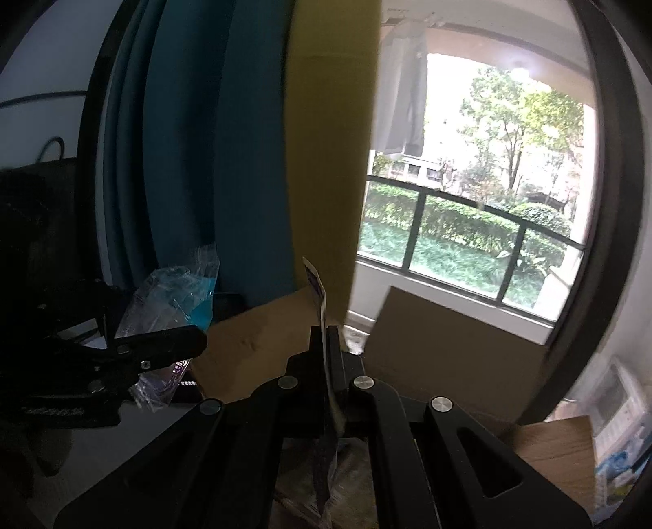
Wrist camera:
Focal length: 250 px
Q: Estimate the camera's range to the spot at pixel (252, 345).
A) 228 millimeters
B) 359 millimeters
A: A
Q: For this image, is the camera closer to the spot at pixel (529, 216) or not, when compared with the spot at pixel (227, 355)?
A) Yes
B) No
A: B
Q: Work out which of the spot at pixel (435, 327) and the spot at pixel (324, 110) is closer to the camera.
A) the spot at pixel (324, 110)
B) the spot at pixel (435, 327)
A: A
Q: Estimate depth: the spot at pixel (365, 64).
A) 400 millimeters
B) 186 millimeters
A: B
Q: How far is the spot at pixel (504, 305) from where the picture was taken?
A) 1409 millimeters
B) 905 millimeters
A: A
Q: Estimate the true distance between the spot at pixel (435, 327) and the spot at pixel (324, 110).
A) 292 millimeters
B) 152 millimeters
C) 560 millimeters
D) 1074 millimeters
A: A
